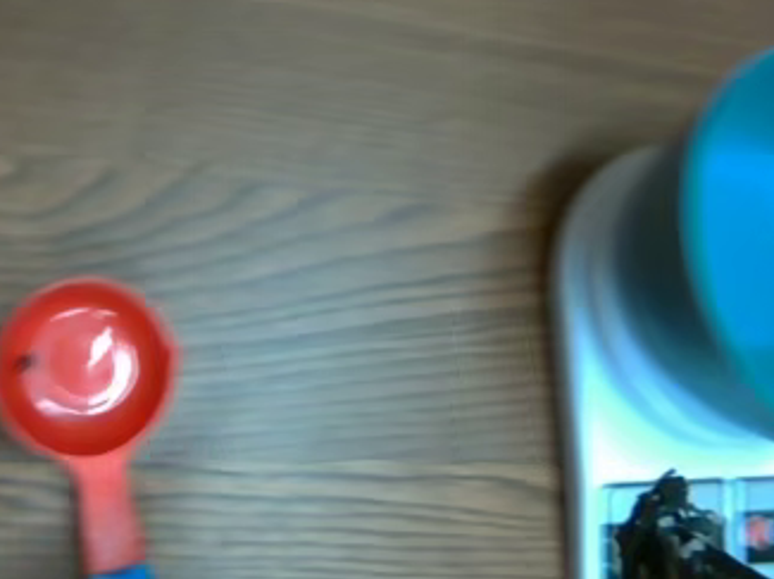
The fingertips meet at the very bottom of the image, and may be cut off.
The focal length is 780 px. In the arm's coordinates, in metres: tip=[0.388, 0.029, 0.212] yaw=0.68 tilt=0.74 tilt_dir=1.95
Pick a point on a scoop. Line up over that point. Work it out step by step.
Scoop: at (84, 351)
Where the gripper would land: (145, 495)
Offset right in the image ≈ -0.027 m
Offset up in the image ≈ 0.051 m
Image right, in the arm's axes = (cos(yaw), sin(yaw)) = (cos(0.68), sin(0.68)) = (0.778, 0.629)
Image up, in the arm's axes = (-sin(yaw), cos(yaw)) = (-0.629, 0.778)
Move = offset right × image right + offset up × image up = -0.027 × (0.778, 0.629) + 0.051 × (-0.629, 0.778) = (-0.053, 0.023) m
Goal = tip + move = (0.388, 0.029) + (-0.053, 0.023) = (0.335, 0.052) m
Length of the move = √((-0.053)² + 0.023²) = 0.058 m
Lined up already (within 0.02 m)? 0.058 ≥ 0.02, so no
